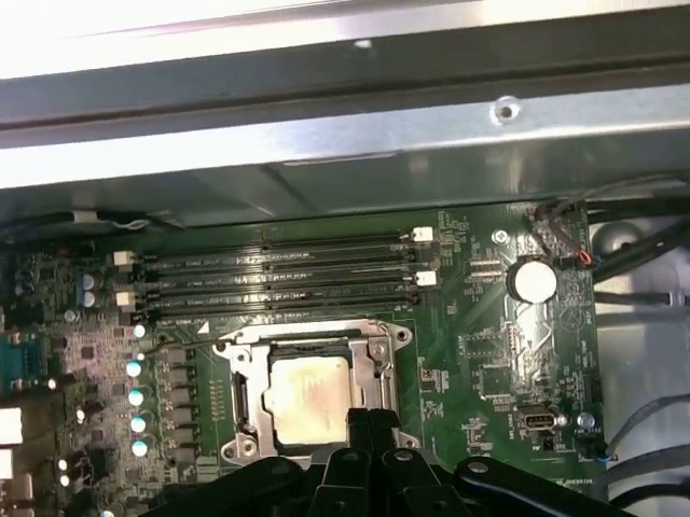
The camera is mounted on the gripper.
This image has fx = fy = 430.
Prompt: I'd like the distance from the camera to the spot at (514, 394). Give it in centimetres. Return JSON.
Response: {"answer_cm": 21.6}

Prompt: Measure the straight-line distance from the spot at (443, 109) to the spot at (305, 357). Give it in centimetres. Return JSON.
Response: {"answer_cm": 16.7}

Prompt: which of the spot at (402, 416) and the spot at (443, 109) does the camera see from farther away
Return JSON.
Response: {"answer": "spot at (402, 416)"}

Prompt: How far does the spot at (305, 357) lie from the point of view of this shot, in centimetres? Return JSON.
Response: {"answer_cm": 21.6}

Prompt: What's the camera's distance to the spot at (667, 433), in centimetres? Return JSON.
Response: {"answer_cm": 22.4}

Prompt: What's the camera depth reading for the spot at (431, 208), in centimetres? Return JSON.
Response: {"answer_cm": 21.2}

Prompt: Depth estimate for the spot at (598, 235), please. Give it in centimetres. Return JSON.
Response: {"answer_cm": 23.0}

